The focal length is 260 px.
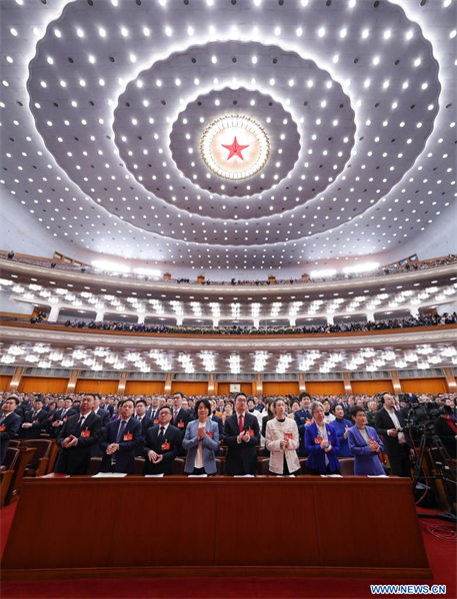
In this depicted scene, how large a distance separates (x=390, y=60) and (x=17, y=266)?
22.8m

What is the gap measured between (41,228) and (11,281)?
17.3 feet

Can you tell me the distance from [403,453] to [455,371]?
54.6ft

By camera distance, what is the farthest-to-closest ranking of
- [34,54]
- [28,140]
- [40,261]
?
[40,261] > [28,140] > [34,54]

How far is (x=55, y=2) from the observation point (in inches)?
379

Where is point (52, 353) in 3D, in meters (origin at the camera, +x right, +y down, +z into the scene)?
(-11.34, 3.51, 16.69)

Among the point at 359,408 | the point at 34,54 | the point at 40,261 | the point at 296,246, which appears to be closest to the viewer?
the point at 359,408

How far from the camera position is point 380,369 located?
17672 mm

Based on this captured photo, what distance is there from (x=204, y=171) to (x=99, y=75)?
22.3 feet

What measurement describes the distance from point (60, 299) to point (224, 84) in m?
18.5

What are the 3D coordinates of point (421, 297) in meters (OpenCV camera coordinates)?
(14.54, -0.19, 19.52)

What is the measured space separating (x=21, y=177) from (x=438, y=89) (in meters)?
22.8

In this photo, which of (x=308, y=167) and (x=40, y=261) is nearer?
(x=308, y=167)

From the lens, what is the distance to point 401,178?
1588cm

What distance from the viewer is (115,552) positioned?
2240mm

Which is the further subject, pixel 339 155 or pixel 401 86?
pixel 339 155

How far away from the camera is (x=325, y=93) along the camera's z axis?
12.3 metres

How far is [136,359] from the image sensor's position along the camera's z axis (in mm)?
18094

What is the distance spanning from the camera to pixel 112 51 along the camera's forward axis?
35.7 ft

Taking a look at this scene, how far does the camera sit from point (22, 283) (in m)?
18.3

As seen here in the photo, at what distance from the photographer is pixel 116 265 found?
24781 millimetres

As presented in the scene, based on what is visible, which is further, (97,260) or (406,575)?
(97,260)

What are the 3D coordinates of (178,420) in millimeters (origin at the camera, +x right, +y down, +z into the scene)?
(-894, 2172, 4633)
